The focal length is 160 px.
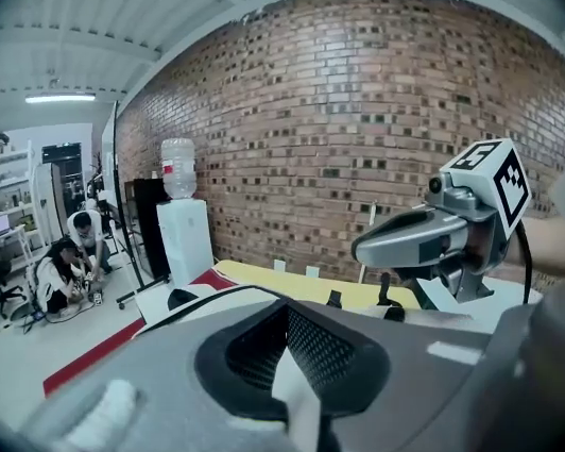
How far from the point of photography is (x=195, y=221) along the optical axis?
3.574ft

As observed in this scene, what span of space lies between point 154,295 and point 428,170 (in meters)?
2.193

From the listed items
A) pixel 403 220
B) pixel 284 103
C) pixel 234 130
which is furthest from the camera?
pixel 234 130

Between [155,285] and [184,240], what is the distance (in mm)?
795

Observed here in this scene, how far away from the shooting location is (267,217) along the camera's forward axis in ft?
3.575

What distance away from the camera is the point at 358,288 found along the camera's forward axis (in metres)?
0.391

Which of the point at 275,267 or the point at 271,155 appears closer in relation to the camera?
the point at 271,155

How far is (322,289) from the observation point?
15.83 inches

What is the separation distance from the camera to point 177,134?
1243mm

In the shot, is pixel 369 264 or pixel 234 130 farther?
pixel 234 130

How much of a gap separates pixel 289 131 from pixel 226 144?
491 mm

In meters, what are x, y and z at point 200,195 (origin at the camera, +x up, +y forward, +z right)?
(0.271, 1.310, -0.728)

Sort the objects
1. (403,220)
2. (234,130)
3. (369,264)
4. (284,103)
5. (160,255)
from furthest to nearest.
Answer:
(160,255), (234,130), (284,103), (403,220), (369,264)

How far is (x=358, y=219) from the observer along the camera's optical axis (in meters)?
0.848

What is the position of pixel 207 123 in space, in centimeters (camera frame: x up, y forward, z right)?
(81.1, 107.5, -59.7)

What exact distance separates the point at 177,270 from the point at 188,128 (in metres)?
1.228

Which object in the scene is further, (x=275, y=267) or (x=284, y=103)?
(x=275, y=267)

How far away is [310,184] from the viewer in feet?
2.964

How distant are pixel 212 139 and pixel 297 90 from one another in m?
0.723

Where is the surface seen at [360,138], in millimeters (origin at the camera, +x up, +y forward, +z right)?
(451, 719, 405)

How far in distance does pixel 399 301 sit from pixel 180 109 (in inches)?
78.45

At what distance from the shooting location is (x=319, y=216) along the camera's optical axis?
3.080ft

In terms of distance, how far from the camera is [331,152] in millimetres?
803
